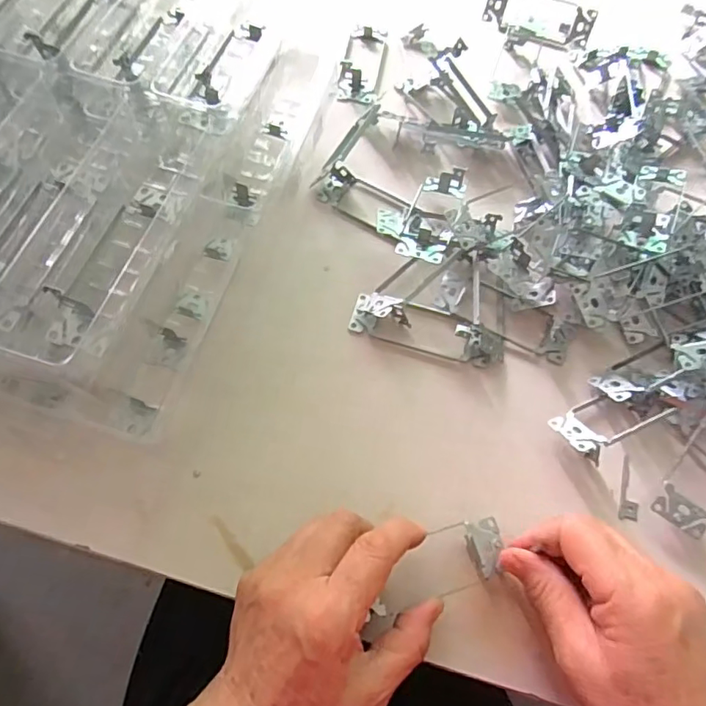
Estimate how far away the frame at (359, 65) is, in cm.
49.6
